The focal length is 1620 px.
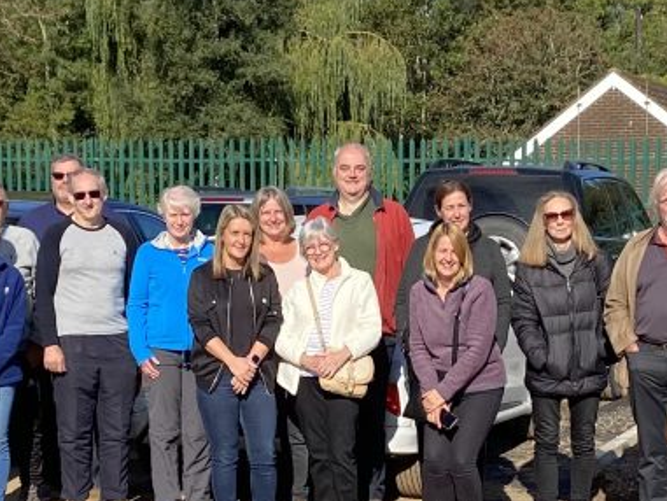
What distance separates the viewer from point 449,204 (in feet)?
27.5

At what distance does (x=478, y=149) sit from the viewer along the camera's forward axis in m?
20.7

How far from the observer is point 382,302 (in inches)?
347

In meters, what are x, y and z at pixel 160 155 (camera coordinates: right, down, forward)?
(-2.26, -1.25, 21.12)

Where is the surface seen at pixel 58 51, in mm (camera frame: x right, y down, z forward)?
(-8601, -6246, 50359)

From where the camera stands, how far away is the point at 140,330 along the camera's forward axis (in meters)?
8.48

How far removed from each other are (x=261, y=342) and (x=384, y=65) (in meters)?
32.1

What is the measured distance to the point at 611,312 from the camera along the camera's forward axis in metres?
8.31

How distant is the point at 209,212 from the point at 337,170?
9.46 ft

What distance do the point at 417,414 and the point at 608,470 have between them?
1.78 metres

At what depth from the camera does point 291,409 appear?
8685mm

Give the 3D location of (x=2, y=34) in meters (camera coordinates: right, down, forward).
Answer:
(-6.82, -4.48, 33.04)

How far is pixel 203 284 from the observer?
8.32 meters

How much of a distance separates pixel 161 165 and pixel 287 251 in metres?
12.5

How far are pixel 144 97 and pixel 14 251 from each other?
34574 mm

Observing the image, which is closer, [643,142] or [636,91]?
[643,142]

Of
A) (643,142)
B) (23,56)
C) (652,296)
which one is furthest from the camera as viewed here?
(23,56)

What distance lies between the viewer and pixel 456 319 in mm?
8278

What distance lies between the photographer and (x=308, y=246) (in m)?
8.33

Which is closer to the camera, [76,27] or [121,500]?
[121,500]

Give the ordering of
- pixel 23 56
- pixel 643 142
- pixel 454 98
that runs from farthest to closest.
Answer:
pixel 454 98 > pixel 23 56 > pixel 643 142

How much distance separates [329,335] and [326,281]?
0.93 feet

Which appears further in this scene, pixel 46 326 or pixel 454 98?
pixel 454 98
